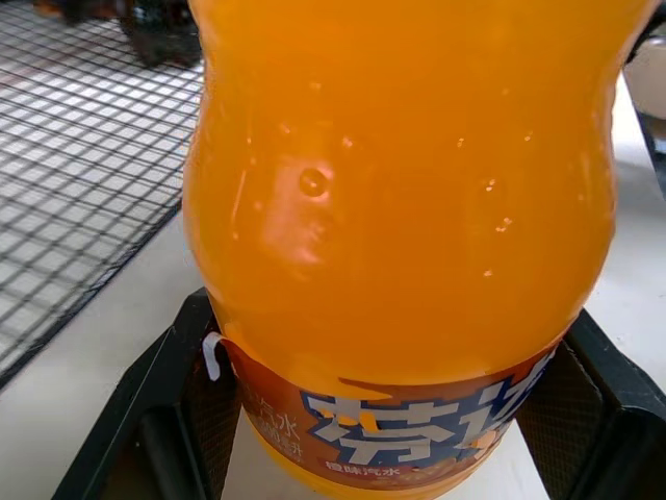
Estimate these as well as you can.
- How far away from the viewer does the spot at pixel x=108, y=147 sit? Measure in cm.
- 20.8 centimeters or so.
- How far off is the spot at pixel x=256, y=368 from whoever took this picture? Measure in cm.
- Estimated at 6.2 centimeters.
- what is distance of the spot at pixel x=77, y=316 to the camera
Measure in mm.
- Depth: 143 millimeters.
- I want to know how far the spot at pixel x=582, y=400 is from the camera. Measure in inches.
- The depth is 2.5 inches.
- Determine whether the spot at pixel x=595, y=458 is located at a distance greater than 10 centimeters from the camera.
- No
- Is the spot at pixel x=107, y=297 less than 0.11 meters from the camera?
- No
